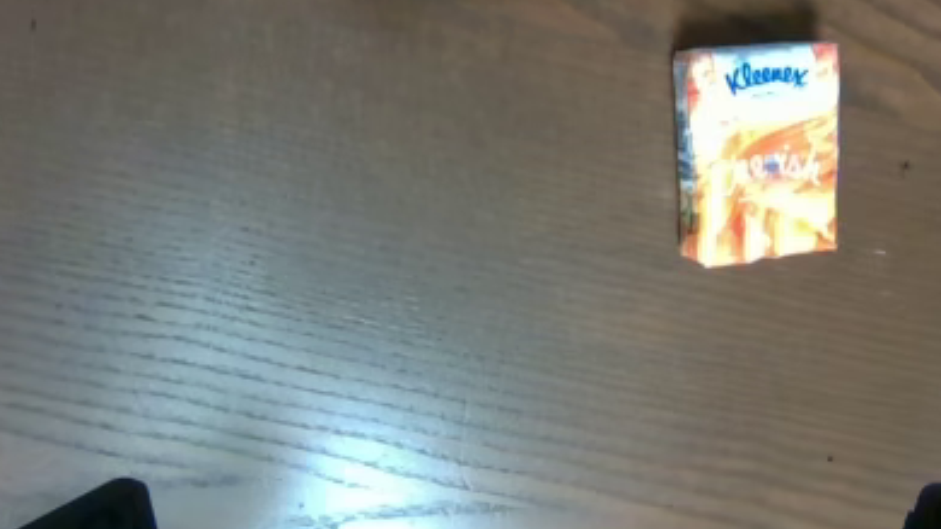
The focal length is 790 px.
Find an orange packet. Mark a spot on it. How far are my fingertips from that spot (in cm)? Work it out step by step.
Where the fingertips would meet: pixel (515, 525), depth ≈ 9.5 cm
Orange packet: pixel (756, 92), depth ≈ 26.1 cm
Forward = object depth - fingertip depth = 26.1 - 9.5 = 16.6 cm
Right of the fingertips ≈ 7.8 cm
Down from the fingertips ≈ -8.5 cm
Straight-line distance = √(forward² + right² + down²) = √(16.6² + 7.8² + (-8.5)²) = 20.2 cm
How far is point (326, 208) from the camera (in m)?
0.270
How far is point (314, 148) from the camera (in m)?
0.265
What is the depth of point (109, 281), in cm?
26.1
